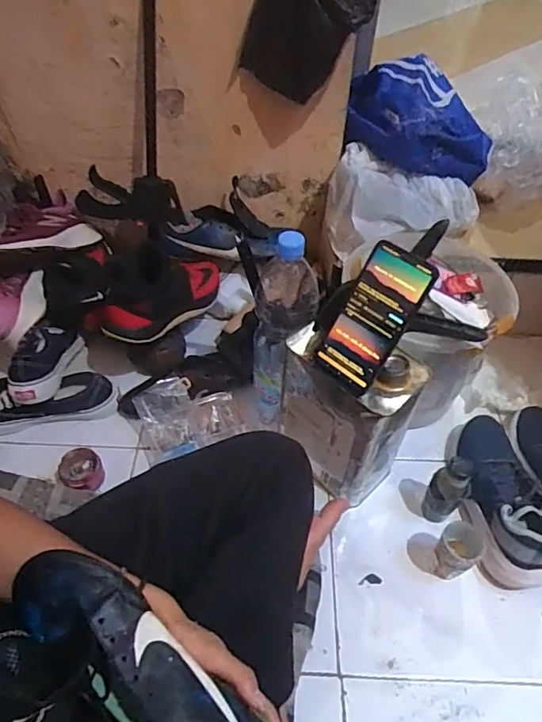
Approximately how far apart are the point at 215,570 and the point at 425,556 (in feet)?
1.04

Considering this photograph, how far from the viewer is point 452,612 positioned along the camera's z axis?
0.66m

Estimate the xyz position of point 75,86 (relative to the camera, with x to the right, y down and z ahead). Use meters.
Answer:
(-0.309, -0.434, 0.808)

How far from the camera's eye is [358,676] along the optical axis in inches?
24.00

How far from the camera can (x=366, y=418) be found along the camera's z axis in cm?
59.1

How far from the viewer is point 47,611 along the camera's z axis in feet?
1.46

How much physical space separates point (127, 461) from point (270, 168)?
1.864 ft

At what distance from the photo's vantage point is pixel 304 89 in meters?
0.81

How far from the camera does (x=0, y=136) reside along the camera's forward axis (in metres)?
0.85

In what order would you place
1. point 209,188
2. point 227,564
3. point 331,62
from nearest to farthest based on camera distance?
point 227,564 → point 331,62 → point 209,188

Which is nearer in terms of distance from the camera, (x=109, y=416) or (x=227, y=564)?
(x=227, y=564)

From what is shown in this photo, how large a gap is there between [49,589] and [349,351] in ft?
1.25

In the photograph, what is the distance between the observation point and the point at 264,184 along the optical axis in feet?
3.12

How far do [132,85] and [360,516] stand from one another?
0.76 meters

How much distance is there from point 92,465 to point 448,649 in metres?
0.54

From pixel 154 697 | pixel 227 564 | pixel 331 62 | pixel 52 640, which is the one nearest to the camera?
pixel 154 697

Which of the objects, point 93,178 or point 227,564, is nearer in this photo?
point 227,564

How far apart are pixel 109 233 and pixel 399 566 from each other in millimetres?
785

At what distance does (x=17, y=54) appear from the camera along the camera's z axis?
0.76 meters

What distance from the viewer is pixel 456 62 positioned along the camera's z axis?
66.44 inches

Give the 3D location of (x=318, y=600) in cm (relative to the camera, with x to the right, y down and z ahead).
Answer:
(6.1, 30.4, 64.7)

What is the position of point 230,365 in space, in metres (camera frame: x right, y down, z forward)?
(-0.068, 0.007, 0.857)
